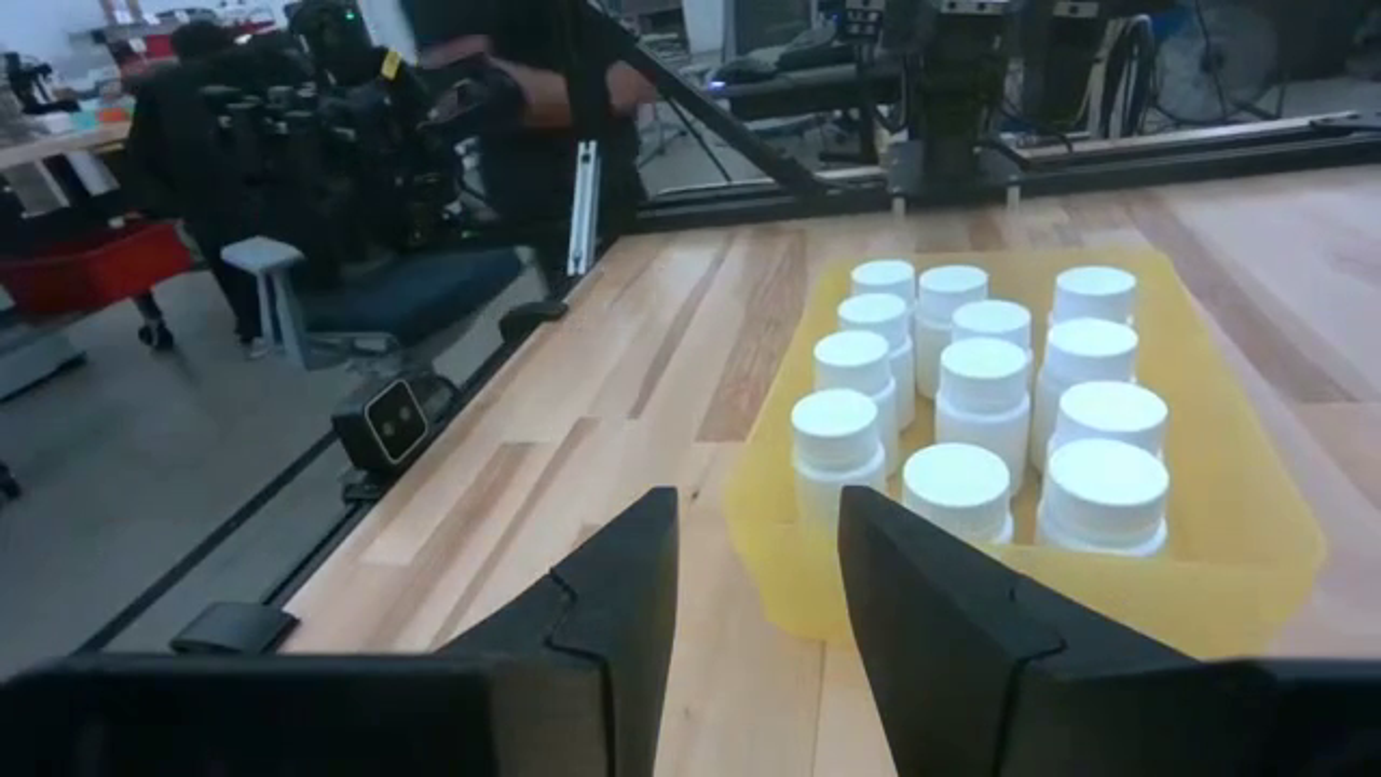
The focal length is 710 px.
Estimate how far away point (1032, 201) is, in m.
0.67
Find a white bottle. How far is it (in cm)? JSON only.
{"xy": [985, 400], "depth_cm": 30.1}
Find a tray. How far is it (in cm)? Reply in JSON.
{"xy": [1211, 596], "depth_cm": 20.9}
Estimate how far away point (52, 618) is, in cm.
169.7
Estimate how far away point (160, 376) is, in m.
2.98
